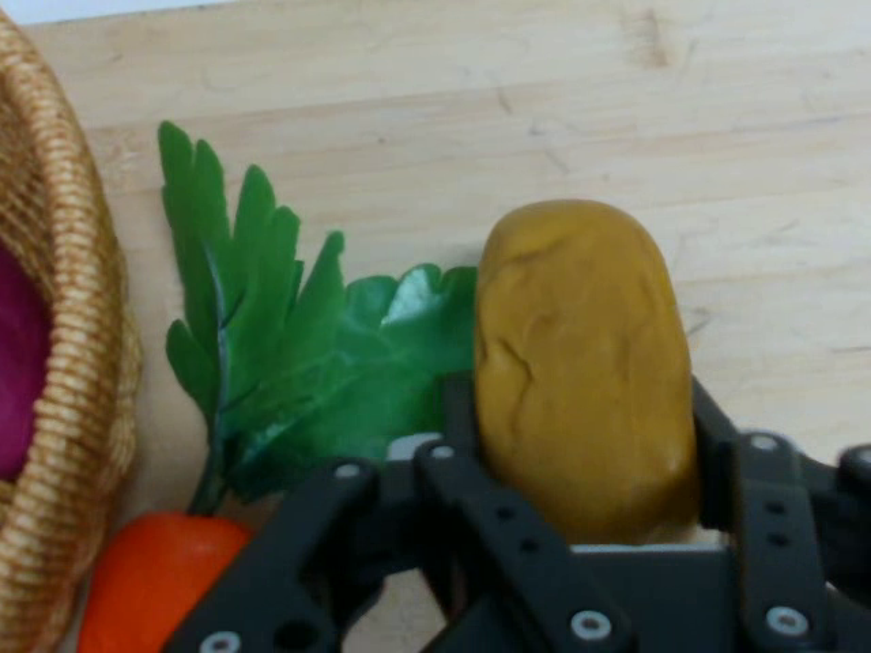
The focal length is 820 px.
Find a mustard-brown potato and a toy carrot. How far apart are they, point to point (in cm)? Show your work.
Mustard-brown potato: at (579, 354), depth ≈ 16.4 cm
Toy carrot: at (151, 587), depth ≈ 17.8 cm
Difference in the image plane ≈ 10.3 cm
Depth difference = 17.8 - 16.4 = 1.4 cm
Distance = sqrt(difference in the image plane^2 + depth difference^2) = sqrt(10.3^2 + 1.4^2) = 10.4 cm
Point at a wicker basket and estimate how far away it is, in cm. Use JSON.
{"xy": [82, 342], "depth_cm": 15.7}
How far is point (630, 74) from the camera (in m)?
0.260
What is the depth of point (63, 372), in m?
0.154
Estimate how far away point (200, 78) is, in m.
0.270
